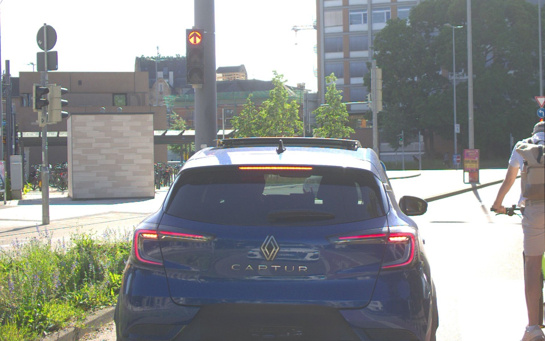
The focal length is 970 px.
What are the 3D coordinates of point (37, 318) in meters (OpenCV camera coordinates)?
(-1.82, 1.17, 7.56)

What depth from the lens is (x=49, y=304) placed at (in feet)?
26.8

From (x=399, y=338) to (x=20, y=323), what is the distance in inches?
143

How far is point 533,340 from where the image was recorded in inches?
290

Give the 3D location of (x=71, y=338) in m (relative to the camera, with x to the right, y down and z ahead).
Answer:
(-1.53, 1.30, 7.47)

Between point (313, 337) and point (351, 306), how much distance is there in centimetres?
26

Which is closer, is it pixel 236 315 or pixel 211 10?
pixel 236 315

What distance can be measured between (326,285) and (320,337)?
0.89 ft

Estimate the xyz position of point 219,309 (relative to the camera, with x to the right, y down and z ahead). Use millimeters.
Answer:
(-260, 722, 4952)

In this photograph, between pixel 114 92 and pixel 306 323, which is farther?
pixel 114 92

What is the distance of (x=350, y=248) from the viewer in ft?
16.5

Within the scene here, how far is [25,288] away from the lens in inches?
333

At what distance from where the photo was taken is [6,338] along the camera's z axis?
22.9 ft

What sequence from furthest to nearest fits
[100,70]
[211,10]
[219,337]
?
[100,70], [211,10], [219,337]

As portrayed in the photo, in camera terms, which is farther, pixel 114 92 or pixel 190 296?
pixel 114 92

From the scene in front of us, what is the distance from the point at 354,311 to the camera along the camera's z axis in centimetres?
490

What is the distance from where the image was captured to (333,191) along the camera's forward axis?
17.3 feet

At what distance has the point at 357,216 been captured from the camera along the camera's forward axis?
5036mm

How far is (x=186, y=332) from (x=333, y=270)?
817 millimetres

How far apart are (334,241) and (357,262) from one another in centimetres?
16

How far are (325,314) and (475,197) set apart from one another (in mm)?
25089

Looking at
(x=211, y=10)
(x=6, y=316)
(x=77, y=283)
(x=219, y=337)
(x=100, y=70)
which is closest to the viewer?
(x=219, y=337)

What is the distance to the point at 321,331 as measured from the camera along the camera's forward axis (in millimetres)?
4956
